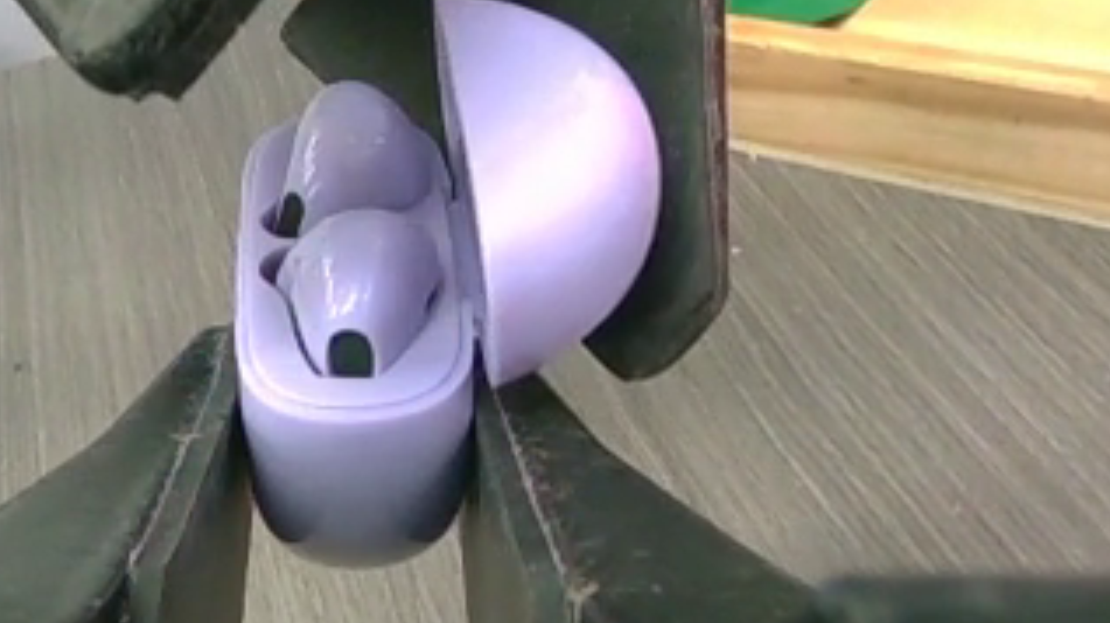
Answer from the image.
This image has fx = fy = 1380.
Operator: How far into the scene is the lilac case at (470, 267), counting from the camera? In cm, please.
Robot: 11.6 centimeters
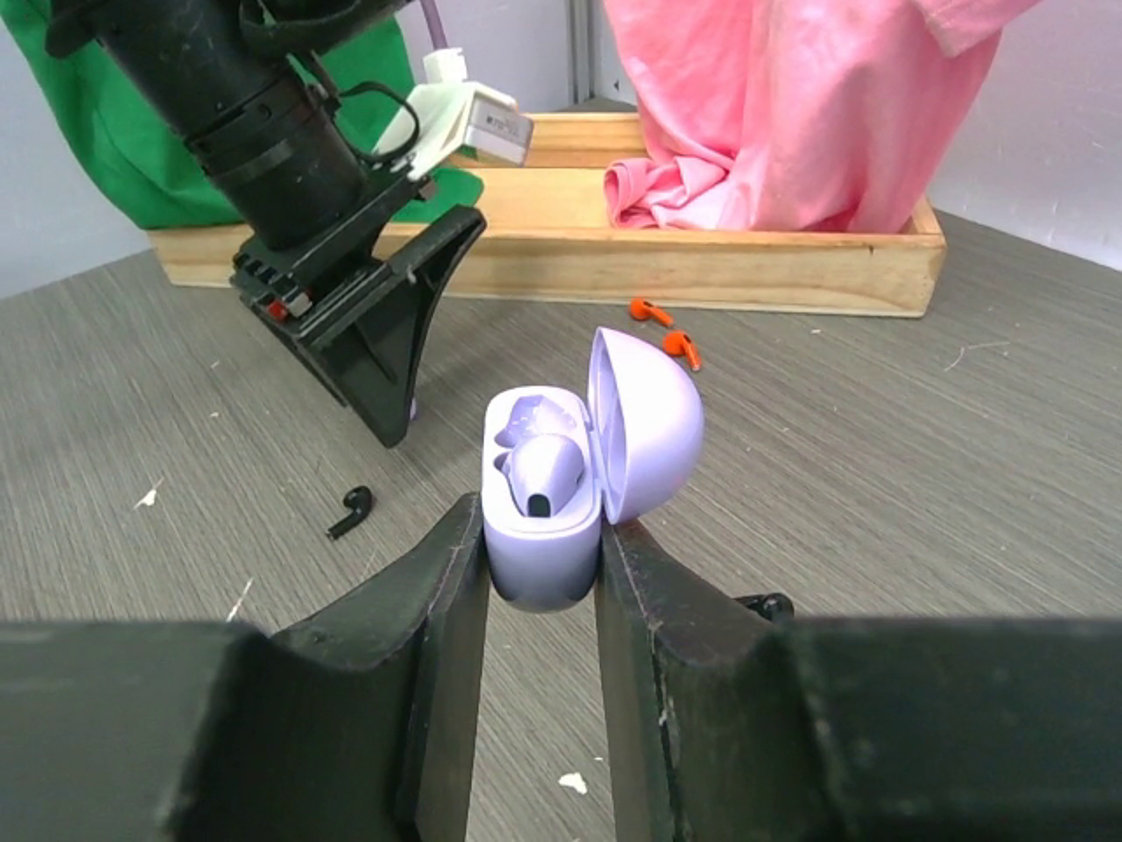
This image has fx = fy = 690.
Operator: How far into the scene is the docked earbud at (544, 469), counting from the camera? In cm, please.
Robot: 11.4 centimeters
